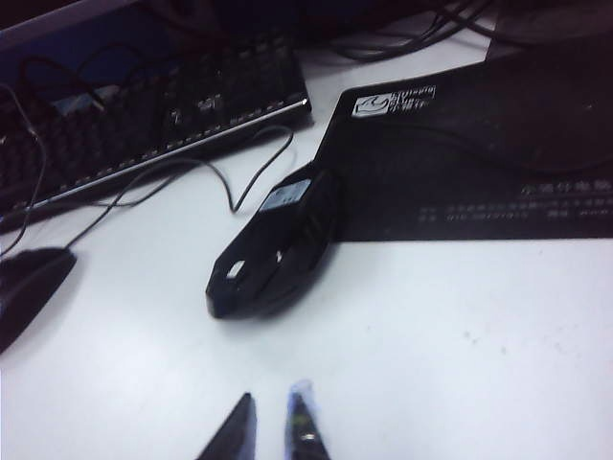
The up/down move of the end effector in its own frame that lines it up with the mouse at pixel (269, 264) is 2 inches down.
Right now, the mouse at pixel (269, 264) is 5 inches from the gripper tips.
